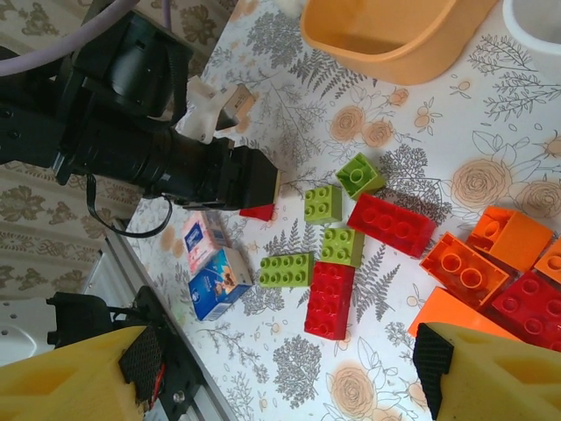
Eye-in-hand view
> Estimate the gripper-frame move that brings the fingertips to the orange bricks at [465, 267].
Right by 0.124 metres, down by 0.062 metres, forward by 0.123 metres
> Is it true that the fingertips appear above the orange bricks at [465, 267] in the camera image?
Nope
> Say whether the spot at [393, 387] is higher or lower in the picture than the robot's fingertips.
Lower
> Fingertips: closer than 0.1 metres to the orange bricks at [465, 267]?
Nope
